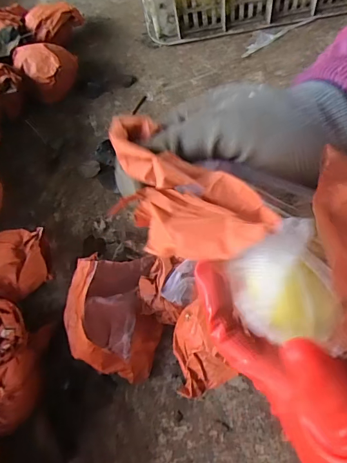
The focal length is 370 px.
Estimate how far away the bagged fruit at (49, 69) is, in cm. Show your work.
Edge pixels: (13, 66), (78, 66)
Actual size: about 10.8 cm
Apparent size = 78 - 13 = 65 px
Depth = focal length * actual size / apparent size = 370 * 10.8 / 65 = 61.5 cm
